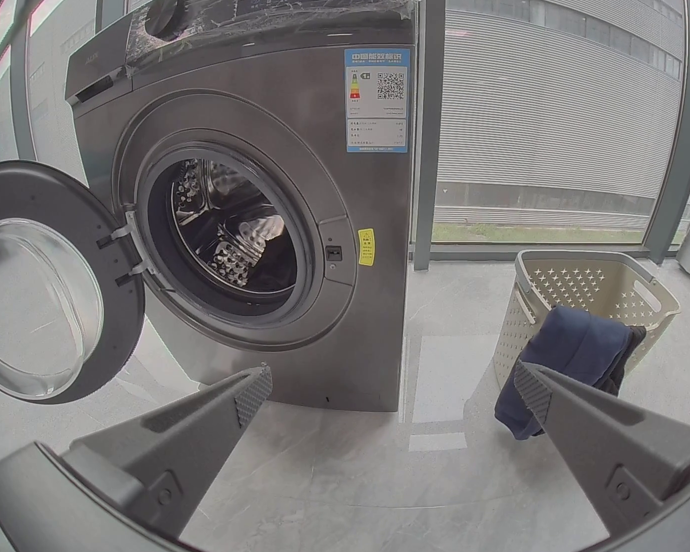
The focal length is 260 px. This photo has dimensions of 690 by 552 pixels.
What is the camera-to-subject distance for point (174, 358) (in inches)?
25.47

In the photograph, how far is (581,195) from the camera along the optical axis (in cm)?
90.4

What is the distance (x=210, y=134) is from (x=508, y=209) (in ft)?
3.916

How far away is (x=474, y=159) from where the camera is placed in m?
0.927

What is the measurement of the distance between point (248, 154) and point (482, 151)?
98.3 cm

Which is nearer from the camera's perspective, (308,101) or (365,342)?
(308,101)

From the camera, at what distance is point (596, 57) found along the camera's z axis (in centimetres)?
52.4

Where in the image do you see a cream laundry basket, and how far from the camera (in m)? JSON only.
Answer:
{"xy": [597, 266], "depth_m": 0.487}

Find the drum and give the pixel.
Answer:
[230, 234]

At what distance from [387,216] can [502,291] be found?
0.853 m

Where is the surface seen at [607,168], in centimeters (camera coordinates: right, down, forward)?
(126.5, -48.9, 79.2)

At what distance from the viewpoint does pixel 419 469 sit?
0.491 meters

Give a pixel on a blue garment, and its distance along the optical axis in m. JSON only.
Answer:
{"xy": [568, 349], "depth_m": 0.321}

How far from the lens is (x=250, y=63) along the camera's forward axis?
22.2cm

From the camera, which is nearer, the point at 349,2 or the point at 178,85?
the point at 349,2

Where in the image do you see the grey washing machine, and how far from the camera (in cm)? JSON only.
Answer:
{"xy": [300, 186], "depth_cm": 31.1}

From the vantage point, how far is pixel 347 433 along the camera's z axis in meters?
0.587

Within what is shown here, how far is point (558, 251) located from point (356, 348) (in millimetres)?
523

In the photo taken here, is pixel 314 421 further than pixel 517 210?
No

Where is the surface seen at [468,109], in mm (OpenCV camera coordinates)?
(471, -651, 813)

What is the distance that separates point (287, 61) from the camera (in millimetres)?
217
